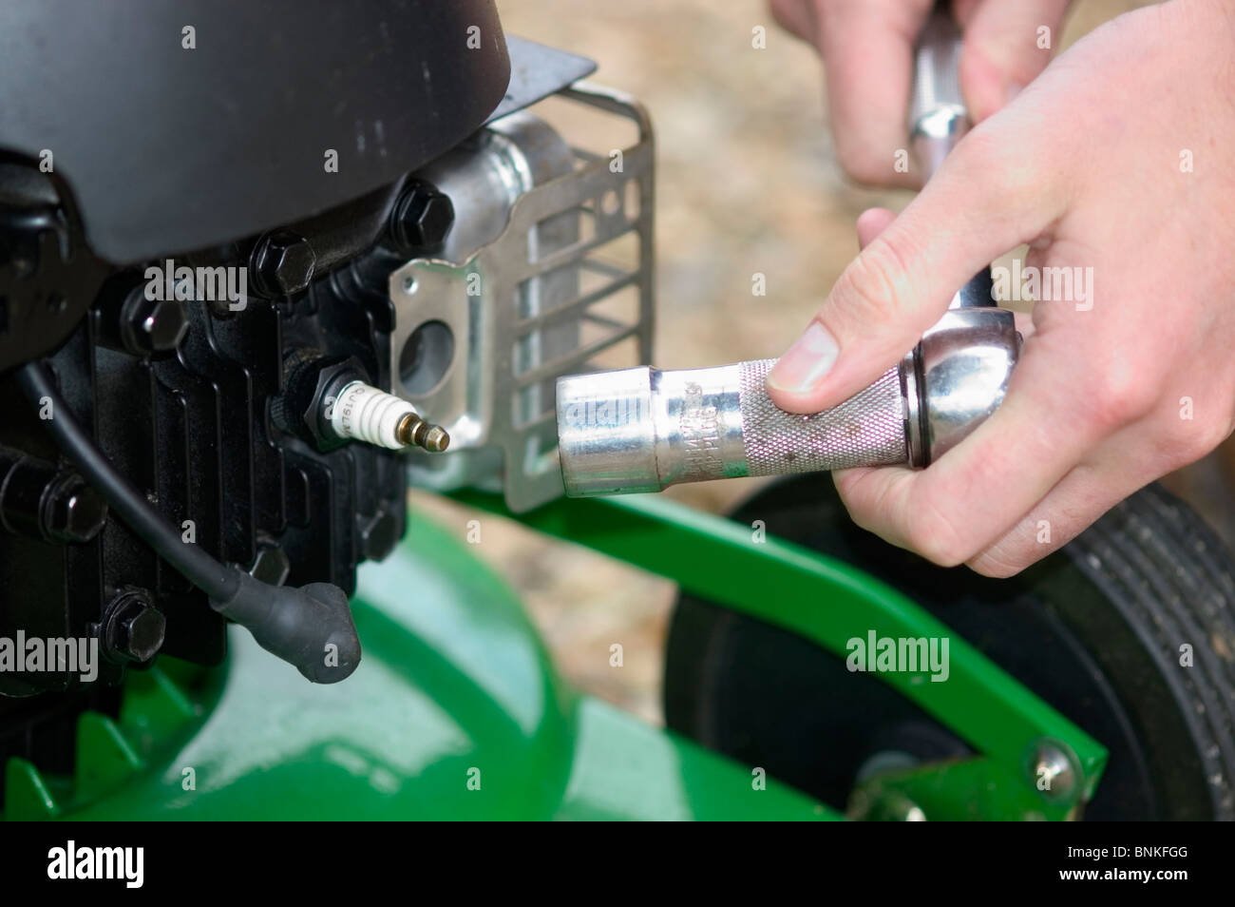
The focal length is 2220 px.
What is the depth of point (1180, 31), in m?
0.490
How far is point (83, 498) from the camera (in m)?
0.453
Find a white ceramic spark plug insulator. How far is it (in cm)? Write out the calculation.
Pixel: (370, 415)
Edges: (333, 404), (399, 424)
Span in the image = √((399 − 333)² + (424 − 404)²) = 69 px
Actual span ≈ 1.5 cm
Depth = focal length × actual span / span in the image = 2220 × 1.5 / 69 = 48.3 cm
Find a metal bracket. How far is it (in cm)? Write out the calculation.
Pixel: (530, 306)
Edges: (448, 489), (622, 95)
Span in the image = √((622 − 448)² + (489 − 95)²) = 431 px
Actual span ≈ 10.7 cm
Depth = focal length × actual span / span in the image = 2220 × 10.7 / 431 = 55.1 cm
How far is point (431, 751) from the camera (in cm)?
61.2
